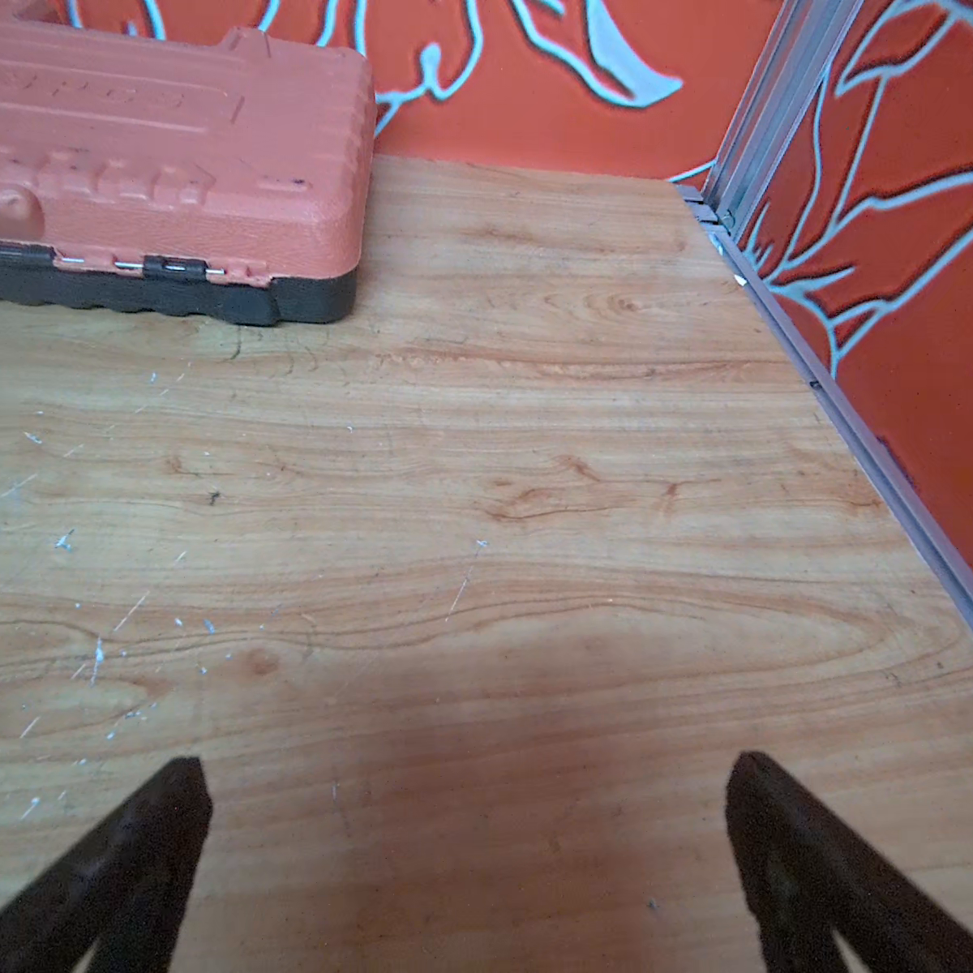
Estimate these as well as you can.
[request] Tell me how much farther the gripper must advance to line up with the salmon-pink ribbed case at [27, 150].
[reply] approx. 177 millimetres
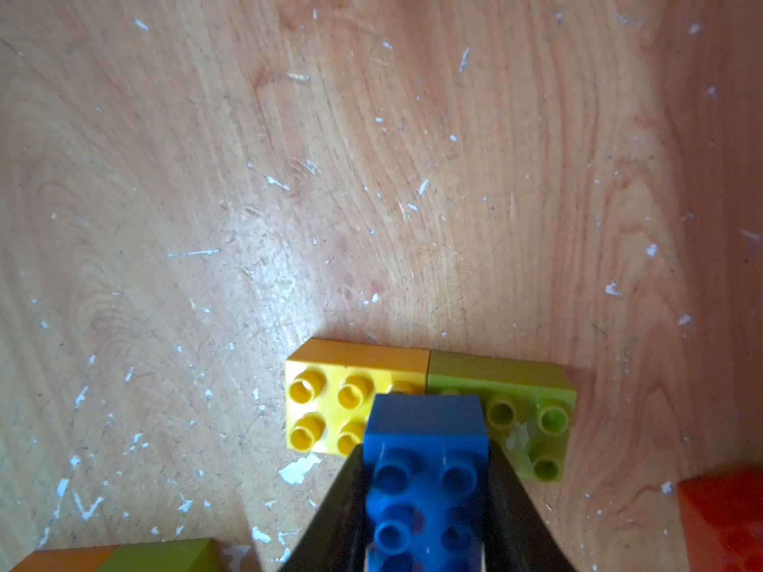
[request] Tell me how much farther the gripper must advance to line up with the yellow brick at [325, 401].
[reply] approx. 19 millimetres
